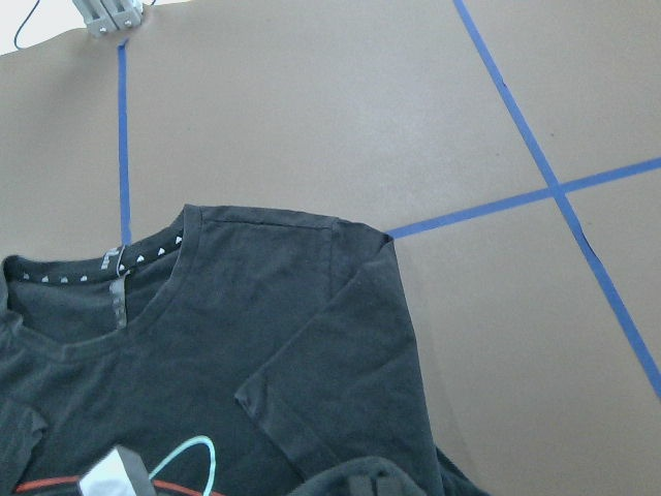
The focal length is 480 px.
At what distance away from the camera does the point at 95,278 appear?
1.451ft

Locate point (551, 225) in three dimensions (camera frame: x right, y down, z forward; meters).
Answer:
(0.185, -0.017, 0.403)

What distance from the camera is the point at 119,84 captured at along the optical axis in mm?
561

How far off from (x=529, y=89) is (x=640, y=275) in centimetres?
20.8

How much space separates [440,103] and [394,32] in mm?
117

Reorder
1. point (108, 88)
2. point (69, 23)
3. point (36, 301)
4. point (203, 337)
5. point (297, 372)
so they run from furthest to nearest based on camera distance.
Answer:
point (69, 23) → point (108, 88) → point (36, 301) → point (203, 337) → point (297, 372)

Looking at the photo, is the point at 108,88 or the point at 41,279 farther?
the point at 108,88

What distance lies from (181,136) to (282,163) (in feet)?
0.401

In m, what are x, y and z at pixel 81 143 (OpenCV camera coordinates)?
(-0.278, -0.115, 0.529)

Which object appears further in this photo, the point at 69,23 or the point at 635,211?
the point at 69,23

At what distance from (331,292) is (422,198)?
0.398 feet

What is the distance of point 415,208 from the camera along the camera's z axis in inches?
16.99

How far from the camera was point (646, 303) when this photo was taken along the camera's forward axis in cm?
36.4

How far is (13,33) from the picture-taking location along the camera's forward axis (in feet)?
2.075

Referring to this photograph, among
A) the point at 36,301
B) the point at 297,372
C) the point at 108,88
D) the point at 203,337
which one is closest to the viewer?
the point at 297,372

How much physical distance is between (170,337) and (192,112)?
0.838 ft

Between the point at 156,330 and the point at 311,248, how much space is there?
150mm

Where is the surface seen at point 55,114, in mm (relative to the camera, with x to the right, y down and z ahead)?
(-322, -154, 555)

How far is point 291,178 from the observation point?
0.467 metres

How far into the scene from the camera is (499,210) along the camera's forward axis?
0.417 metres

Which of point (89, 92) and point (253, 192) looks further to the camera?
point (89, 92)

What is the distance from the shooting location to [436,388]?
0.359 meters

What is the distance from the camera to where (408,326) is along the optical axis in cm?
37.6
